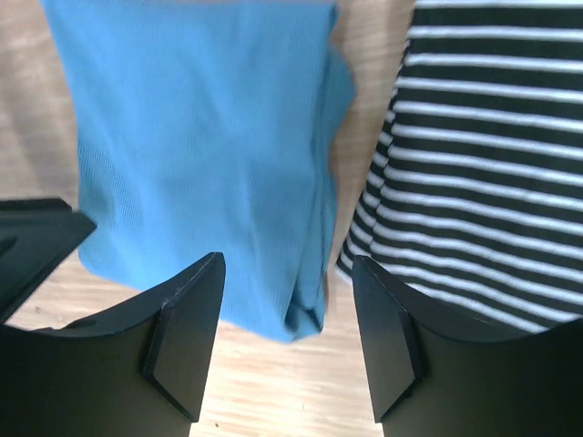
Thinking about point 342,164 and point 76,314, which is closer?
point 342,164

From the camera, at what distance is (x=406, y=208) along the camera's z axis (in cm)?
15.8

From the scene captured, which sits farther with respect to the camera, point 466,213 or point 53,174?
point 53,174

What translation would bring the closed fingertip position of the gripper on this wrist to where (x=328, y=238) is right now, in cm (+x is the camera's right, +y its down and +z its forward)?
(2.2, -0.7, 4.1)

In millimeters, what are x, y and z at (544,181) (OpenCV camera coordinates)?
(98, -14, 138)

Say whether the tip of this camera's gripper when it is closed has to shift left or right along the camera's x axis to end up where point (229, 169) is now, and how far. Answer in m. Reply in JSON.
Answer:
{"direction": "left", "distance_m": 0.029}

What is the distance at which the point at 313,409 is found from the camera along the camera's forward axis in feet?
0.840

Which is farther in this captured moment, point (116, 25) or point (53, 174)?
point (53, 174)

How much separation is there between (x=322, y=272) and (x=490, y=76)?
0.118 metres

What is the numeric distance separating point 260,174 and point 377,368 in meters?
0.105

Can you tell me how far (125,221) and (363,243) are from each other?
13.6 centimetres

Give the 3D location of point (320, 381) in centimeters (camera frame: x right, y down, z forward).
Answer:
(1.9, 11.3, 24.6)

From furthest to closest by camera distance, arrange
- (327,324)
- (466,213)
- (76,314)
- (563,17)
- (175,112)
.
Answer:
1. (76,314)
2. (327,324)
3. (175,112)
4. (466,213)
5. (563,17)

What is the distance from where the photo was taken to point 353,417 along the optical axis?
0.247m

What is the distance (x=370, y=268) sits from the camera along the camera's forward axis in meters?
0.122

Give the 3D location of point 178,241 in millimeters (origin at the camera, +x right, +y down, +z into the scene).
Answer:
(-63, 13, 194)

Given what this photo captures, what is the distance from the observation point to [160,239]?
0.651ft

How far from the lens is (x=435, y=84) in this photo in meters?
0.138

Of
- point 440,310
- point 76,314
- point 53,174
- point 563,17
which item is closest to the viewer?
point 440,310

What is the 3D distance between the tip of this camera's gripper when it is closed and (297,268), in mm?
32

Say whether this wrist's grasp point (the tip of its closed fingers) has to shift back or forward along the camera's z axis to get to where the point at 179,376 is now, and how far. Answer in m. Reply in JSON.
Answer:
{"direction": "back", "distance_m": 0.057}

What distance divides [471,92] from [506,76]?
0.012 meters

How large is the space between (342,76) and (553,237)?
112 mm

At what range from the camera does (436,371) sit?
2.46 inches

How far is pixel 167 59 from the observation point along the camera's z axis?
0.537 feet

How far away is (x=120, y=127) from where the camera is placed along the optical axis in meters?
0.190

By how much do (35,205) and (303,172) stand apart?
0.191m
